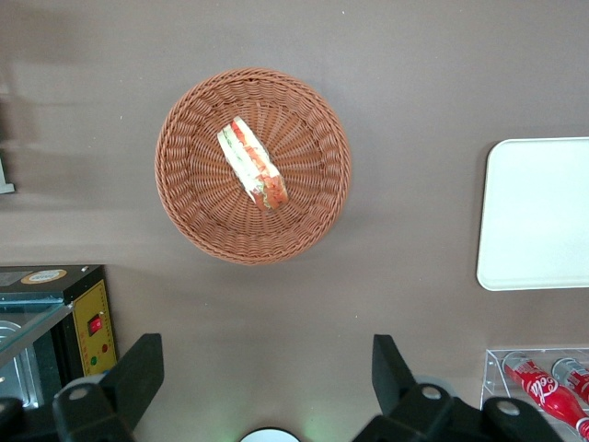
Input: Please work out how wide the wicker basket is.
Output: roughly 294 millimetres
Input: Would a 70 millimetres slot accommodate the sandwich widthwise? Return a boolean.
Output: true
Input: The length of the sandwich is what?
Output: roughly 148 millimetres
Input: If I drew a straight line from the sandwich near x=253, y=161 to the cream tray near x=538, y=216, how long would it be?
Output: roughly 504 millimetres
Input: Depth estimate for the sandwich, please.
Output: roughly 486 millimetres
